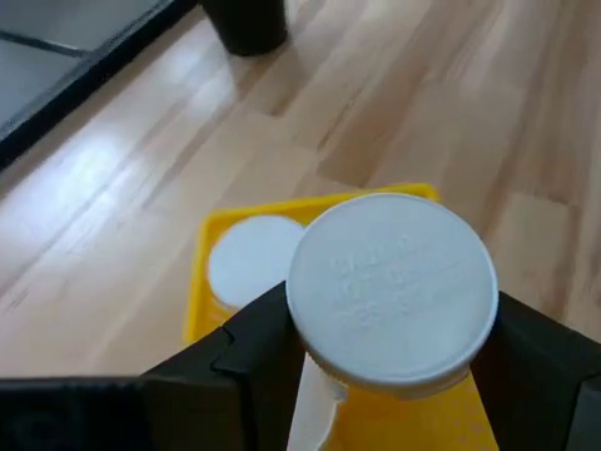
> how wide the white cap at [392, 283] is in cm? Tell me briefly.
About 4.2 centimeters, judging by the image.
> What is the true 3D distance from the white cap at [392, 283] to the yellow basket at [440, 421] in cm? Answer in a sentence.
It comes to 12.5 centimeters.
